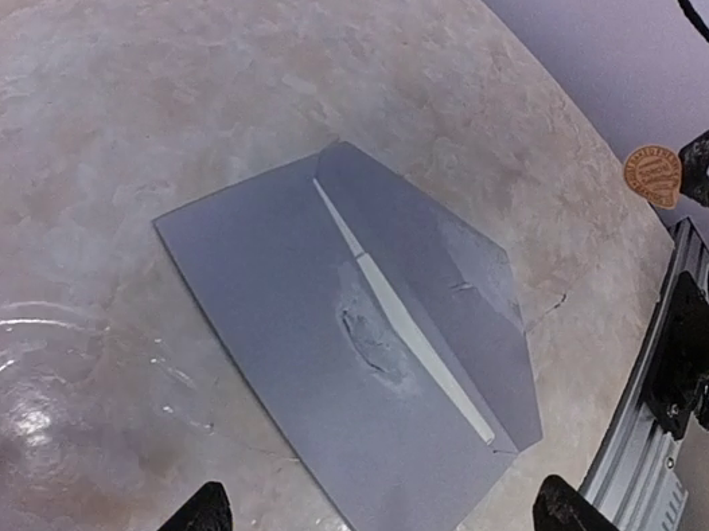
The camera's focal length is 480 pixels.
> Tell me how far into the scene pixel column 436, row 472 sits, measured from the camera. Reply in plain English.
The estimated depth of pixel column 436, row 472 from the camera is 234 mm.
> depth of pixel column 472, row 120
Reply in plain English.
In this image, the depth of pixel column 472, row 120 is roughly 370 mm.
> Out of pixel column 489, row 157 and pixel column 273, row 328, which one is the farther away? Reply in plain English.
Between pixel column 273, row 328 and pixel column 489, row 157, the one that lies farther from the camera is pixel column 489, row 157.
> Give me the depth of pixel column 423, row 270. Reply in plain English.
From where the picture was taken, pixel column 423, row 270 is about 270 mm away.
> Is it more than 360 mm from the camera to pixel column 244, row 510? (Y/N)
N
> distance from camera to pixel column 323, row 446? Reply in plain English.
As far as I can tell, pixel column 323, row 446 is 216 mm from the camera.
